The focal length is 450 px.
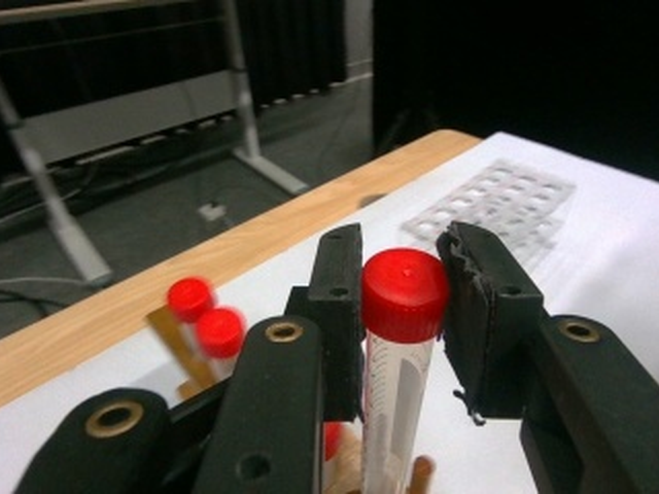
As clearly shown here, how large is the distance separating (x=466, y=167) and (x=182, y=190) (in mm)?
1447

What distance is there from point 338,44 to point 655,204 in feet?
7.766

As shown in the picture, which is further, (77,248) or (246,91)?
(246,91)

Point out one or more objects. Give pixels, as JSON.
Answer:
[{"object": "red-capped clear plastic tube", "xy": [400, 348]}]

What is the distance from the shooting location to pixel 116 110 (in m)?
1.560

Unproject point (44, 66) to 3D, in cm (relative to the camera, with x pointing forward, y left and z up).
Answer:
(165.8, 100.8, 64.0)

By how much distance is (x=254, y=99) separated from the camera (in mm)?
2362

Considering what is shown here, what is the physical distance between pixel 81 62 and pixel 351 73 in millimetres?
1542

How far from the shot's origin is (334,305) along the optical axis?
0.077m

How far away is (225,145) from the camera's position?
6.970 feet

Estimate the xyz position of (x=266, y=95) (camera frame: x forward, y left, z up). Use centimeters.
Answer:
(239.8, 32.7, 80.2)

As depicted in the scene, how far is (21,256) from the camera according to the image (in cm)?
151.9

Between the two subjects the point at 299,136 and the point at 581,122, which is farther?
the point at 299,136

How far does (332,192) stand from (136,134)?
51.95 inches

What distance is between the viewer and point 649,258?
1.338 feet

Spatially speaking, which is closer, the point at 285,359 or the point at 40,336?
the point at 285,359

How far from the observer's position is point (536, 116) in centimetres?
118.3

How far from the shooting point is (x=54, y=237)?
1594mm
